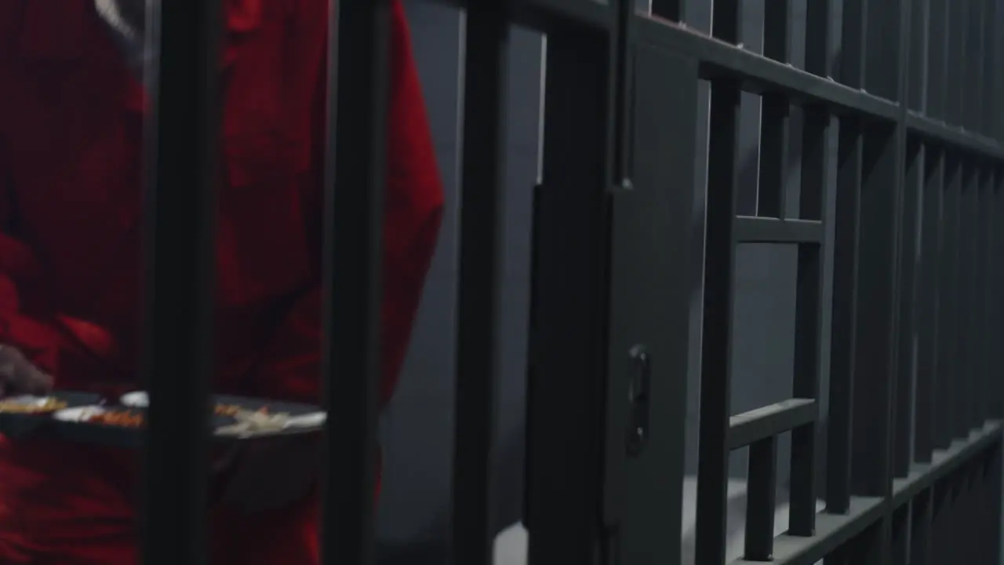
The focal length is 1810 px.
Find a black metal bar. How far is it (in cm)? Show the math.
Position in the image: (809, 321)
Edges: (800, 535), (818, 107)
Apparent size = √((818 - 800)² + (535 - 107)²) = 428 px
Actual size ≈ 49.4 cm
Depth = focal length × actual size / apparent size = 1810 × 49.4 / 428 = 208.9 cm
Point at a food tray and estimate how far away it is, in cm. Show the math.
Position in the image: (222, 419)
Edges: (51, 424), (325, 417)
Apparent size = √((325 - 51)² + (424 - 417)²) = 274 px
Actual size ≈ 28.4 cm
Depth = focal length × actual size / apparent size = 1810 × 28.4 / 274 = 187.6 cm
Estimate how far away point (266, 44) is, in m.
2.208
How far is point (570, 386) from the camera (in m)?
1.583
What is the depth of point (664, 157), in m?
1.696
